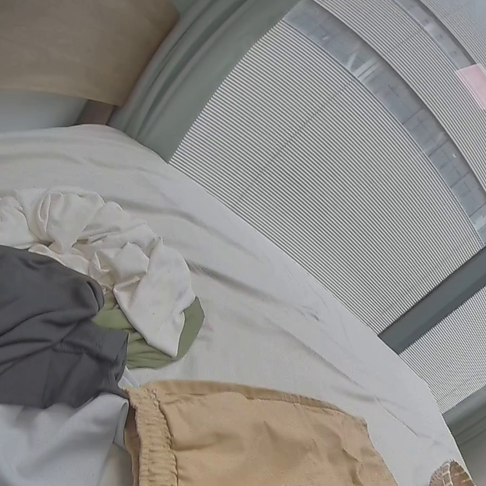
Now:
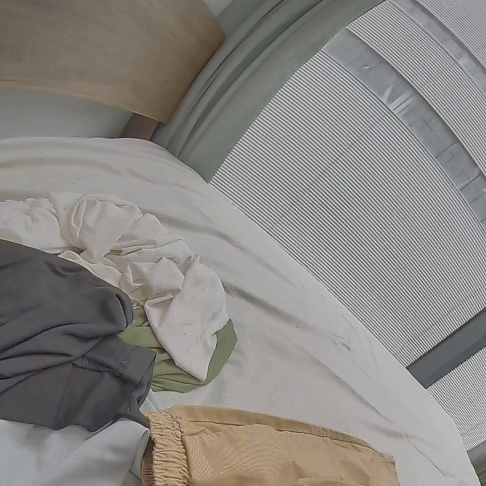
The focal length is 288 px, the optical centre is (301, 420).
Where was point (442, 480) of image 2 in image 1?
[416, 441]
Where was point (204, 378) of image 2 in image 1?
[175, 354]
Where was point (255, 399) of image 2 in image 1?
[225, 371]
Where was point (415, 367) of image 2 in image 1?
[387, 333]
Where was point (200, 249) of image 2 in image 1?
[163, 230]
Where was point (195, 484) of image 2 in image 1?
[177, 443]
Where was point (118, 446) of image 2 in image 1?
[101, 419]
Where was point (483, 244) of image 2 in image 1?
[448, 210]
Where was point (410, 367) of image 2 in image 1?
[381, 334]
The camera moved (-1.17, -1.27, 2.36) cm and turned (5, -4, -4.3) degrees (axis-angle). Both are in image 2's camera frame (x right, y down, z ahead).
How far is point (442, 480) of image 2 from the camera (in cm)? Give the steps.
Same point in image 1: (416, 441)
Lens distortion: too large to triangulate
Depth by eye ≈ 74.5 cm
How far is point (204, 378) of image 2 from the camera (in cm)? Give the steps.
Same point in image 1: (175, 354)
Lens distortion: too large to triangulate
Depth by eye ≈ 31.0 cm
